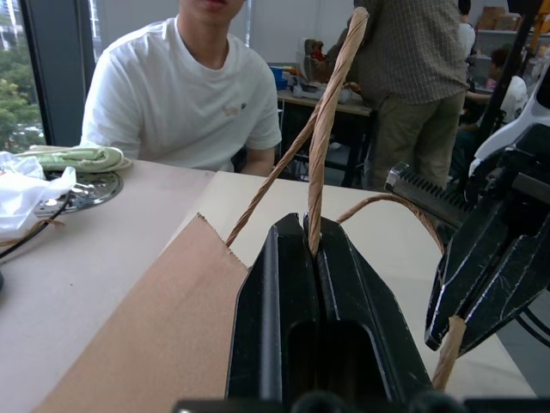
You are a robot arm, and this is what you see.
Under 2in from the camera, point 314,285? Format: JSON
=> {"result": false}
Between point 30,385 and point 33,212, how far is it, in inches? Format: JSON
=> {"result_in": 9.7}
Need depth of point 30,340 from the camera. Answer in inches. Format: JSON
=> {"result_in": 11.4}
